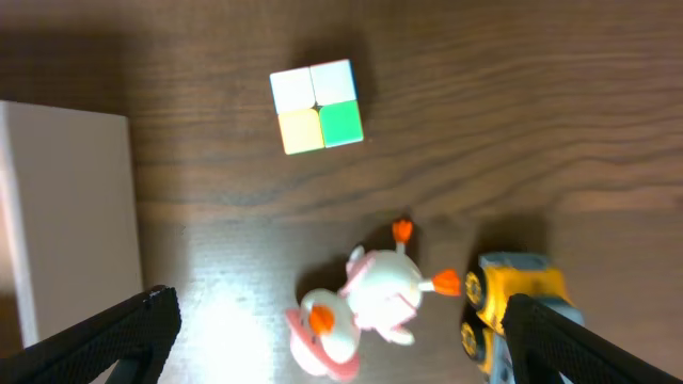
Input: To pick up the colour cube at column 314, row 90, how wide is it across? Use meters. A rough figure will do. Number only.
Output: 0.05
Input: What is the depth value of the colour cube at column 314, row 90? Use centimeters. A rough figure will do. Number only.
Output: 21
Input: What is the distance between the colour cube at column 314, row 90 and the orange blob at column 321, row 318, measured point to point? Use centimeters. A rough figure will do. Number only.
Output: 15
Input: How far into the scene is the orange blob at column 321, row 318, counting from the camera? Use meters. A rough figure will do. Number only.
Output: 0.23
